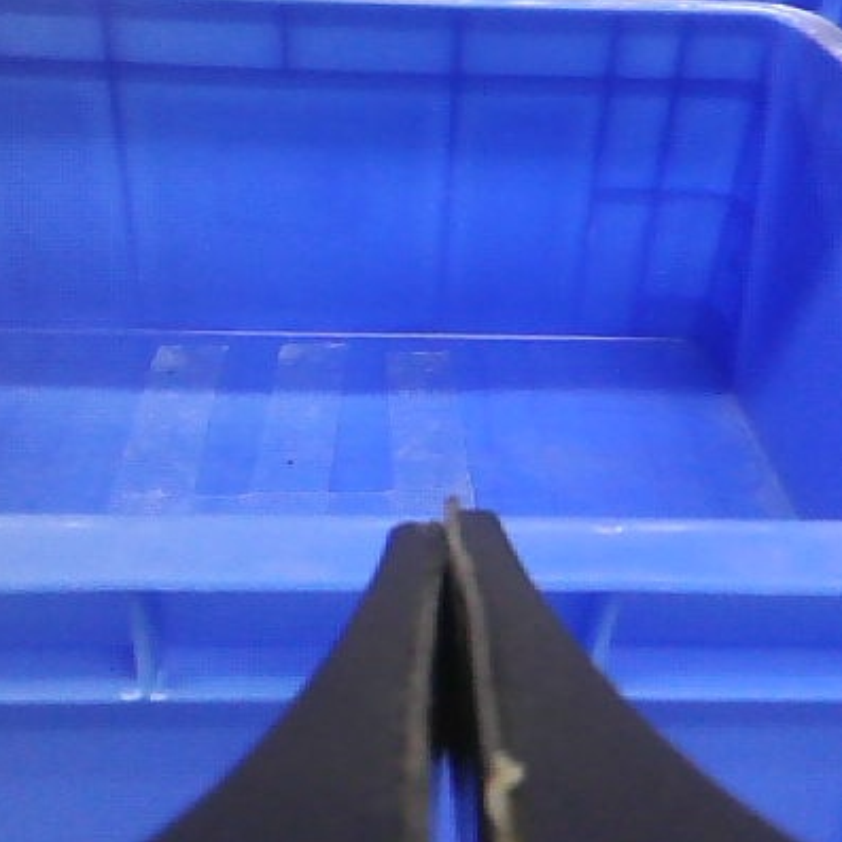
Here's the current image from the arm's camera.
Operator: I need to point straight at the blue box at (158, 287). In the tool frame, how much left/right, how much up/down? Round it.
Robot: Shift 5 in to the left and 3 in down.
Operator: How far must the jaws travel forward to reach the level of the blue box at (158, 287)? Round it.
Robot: Around 14 in forward.
